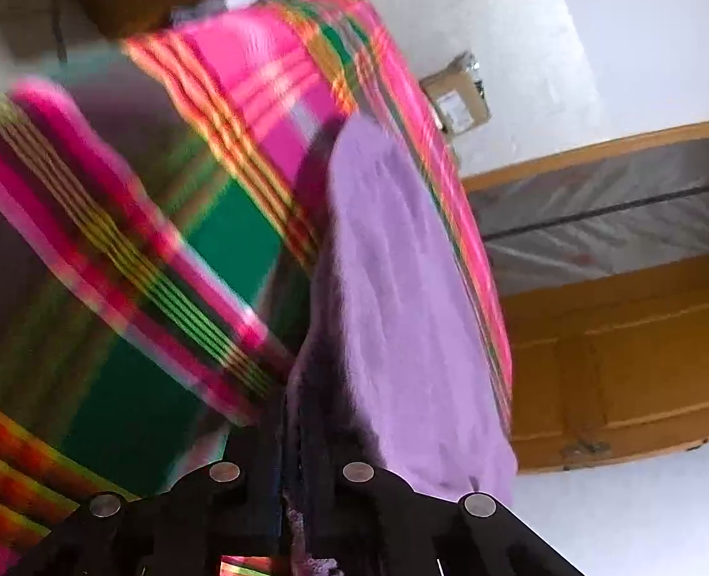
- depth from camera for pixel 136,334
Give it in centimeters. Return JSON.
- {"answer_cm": 9.5}
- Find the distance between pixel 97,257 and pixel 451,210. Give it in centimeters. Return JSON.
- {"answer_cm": 45.2}
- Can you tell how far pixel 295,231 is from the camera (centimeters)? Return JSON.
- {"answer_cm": 17.0}
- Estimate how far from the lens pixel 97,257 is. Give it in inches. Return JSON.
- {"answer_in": 3.4}
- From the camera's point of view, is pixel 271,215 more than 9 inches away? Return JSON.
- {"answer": false}
